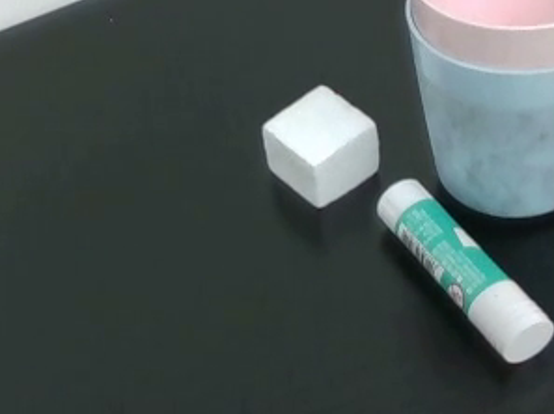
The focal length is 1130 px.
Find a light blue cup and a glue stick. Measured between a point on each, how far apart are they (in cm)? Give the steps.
Light blue cup: pixel (513, 133), depth ~ 41.0 cm
Glue stick: pixel (497, 306), depth ~ 40.4 cm
Difference in the image plane ~ 6.3 cm
Depth difference = 41.0 - 40.4 = 0.6 cm
Total distance = sqrt(difference in the image plane**2 + depth difference**2) = sqrt(6.3**2 + 0.6**2) = 6.3 cm
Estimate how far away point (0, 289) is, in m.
0.48
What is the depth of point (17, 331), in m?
0.47
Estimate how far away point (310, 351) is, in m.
0.43
